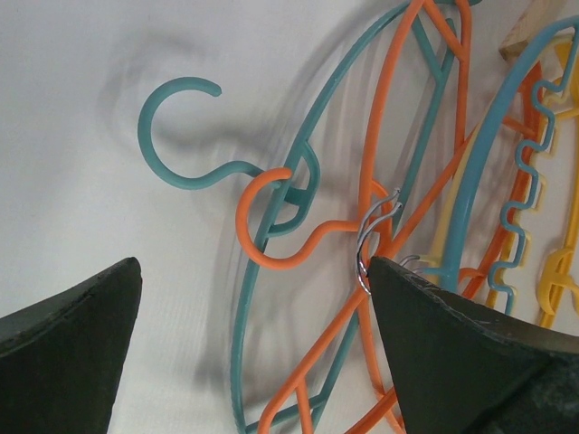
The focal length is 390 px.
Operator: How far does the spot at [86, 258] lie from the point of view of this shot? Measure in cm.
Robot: 20.4 cm
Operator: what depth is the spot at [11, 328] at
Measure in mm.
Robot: 77 mm
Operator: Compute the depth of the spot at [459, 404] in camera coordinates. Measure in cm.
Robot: 8.7 cm
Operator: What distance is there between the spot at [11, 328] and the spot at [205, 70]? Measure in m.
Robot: 0.186 m
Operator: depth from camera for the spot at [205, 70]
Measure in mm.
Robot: 227 mm
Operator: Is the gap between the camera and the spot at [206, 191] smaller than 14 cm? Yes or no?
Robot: no
